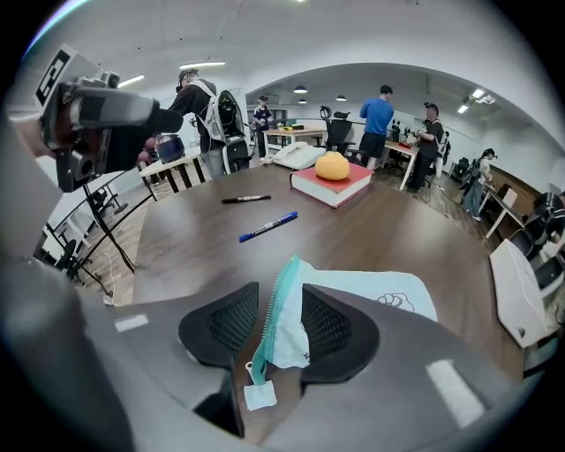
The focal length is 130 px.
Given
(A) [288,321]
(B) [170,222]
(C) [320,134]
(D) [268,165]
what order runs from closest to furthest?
(A) [288,321], (B) [170,222], (D) [268,165], (C) [320,134]

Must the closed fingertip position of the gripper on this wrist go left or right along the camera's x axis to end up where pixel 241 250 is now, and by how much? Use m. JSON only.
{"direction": "left", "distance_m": 0.067}

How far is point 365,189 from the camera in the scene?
16.24 inches

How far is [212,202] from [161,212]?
19.3 centimetres

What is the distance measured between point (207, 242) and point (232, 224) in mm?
69

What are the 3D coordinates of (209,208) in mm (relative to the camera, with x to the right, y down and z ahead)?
(-204, -37, 351)

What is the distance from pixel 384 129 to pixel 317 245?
96.62 inches

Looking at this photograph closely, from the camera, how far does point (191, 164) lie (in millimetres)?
3583

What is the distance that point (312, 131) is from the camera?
7.424 feet

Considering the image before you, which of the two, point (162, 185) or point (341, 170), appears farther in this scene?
point (162, 185)

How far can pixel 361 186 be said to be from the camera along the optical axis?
396 millimetres

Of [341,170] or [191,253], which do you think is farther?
[341,170]

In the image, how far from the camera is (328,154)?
1.108ft

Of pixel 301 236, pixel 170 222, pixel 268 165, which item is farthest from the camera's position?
pixel 268 165

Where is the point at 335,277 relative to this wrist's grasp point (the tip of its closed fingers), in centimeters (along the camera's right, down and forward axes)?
(8.6, 2.9, 7.3)

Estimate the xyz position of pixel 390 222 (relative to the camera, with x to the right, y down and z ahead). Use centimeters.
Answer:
(27.8, 0.1, 28.3)

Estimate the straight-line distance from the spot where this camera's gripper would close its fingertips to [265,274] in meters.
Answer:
0.101

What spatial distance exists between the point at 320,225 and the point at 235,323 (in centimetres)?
24.8

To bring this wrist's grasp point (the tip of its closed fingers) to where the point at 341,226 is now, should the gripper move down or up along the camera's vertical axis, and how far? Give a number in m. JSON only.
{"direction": "up", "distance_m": 0.043}

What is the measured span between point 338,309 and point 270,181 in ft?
1.504

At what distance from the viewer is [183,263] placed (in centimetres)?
21.3

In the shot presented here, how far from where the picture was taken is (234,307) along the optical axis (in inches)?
2.90

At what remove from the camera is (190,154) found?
117.4 centimetres

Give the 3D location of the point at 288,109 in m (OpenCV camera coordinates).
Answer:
(0.293, -4.779, 4.692)

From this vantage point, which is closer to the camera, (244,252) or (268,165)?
(244,252)

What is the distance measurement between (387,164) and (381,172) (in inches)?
26.54

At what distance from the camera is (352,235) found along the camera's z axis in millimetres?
258
